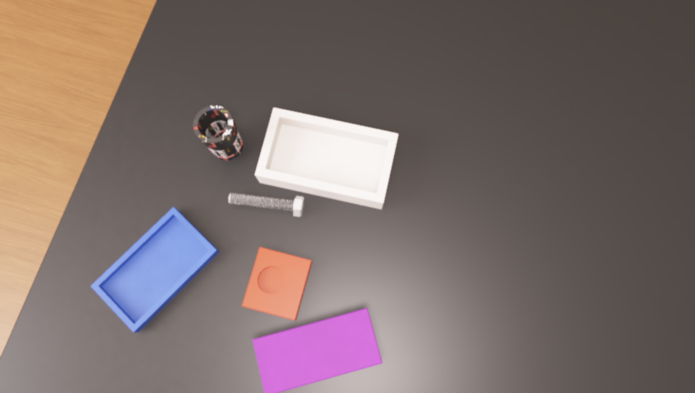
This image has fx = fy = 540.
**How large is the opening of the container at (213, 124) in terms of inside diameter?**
30 millimetres.

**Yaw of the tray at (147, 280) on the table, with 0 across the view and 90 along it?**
46 deg.

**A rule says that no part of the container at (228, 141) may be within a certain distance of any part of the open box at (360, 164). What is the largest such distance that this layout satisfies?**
27 millimetres.

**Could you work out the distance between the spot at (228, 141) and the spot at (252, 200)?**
67 millimetres.

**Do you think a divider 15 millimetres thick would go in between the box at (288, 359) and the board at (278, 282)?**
No.

